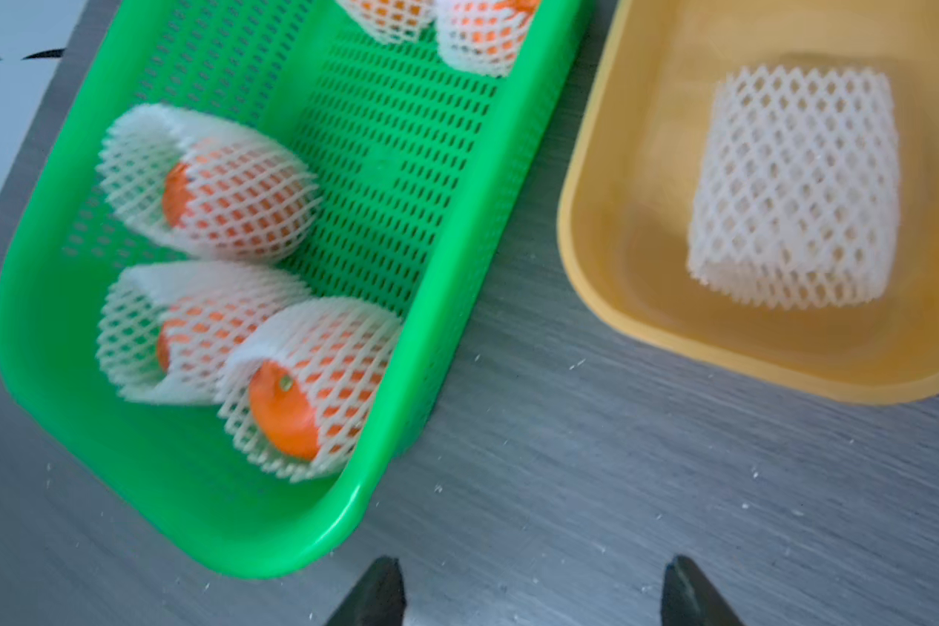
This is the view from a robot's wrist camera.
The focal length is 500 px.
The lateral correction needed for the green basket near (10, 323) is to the left.
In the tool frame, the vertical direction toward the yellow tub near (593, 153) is up.
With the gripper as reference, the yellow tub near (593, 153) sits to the right.
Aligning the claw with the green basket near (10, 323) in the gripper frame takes 29.1 centimeters to the left and 4.6 centimeters down.
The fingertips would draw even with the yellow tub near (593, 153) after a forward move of 16.4 centimeters.
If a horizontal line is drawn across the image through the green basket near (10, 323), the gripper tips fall below it.
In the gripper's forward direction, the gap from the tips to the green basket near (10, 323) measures 17.1 centimeters.
